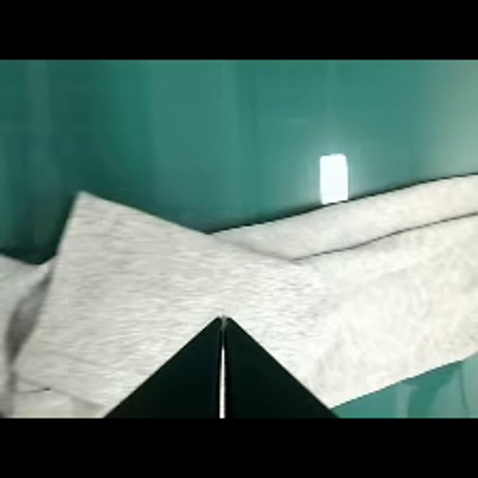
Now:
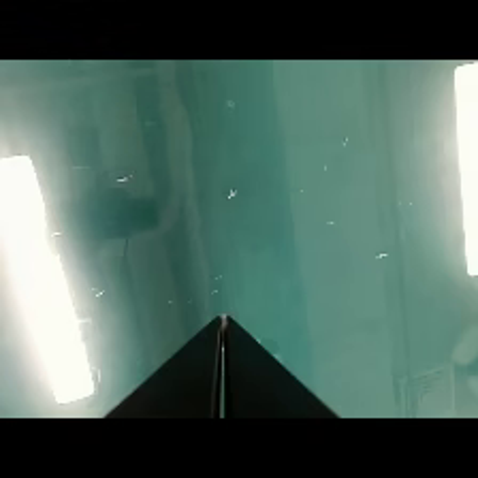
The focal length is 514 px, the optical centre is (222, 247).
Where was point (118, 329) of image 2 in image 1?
out of view
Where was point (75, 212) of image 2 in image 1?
out of view
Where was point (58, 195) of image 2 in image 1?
out of view
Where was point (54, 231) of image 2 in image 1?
out of view
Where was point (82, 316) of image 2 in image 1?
out of view
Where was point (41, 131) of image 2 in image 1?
out of view
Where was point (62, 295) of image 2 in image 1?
out of view
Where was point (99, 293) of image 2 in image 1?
out of view
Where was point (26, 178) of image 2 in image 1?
out of view
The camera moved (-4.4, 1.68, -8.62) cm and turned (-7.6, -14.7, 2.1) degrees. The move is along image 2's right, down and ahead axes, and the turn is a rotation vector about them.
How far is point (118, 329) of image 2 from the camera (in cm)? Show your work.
In image 1: out of view, so can't triangulate
Depth: about 37.1 cm
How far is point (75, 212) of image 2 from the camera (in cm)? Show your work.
In image 1: out of view, so can't triangulate
Depth: about 34.7 cm
